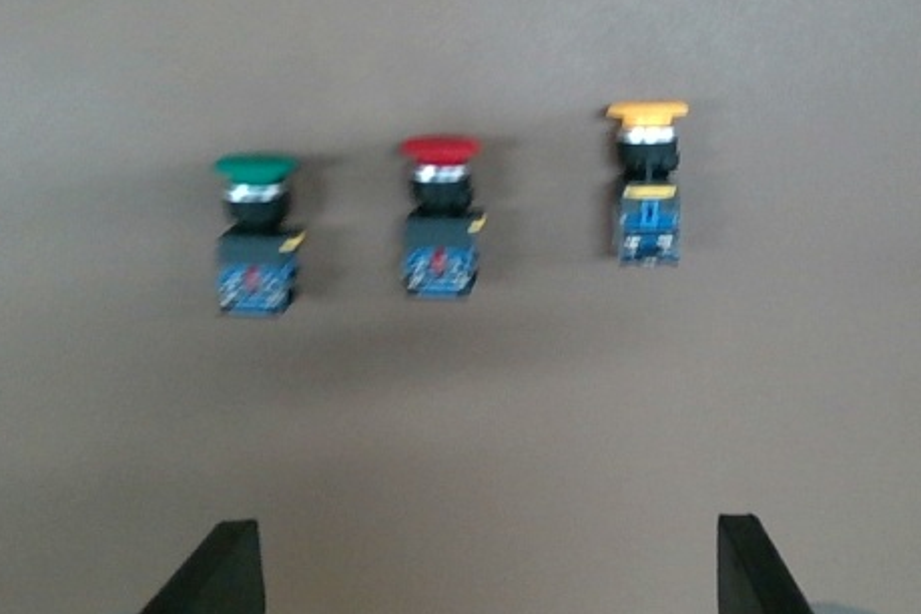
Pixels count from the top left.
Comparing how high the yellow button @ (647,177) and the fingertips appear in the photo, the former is higher.
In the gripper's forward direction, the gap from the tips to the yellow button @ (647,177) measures 22.6 cm.
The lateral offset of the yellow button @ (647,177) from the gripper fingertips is 6.5 cm to the right.
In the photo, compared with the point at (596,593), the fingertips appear higher.
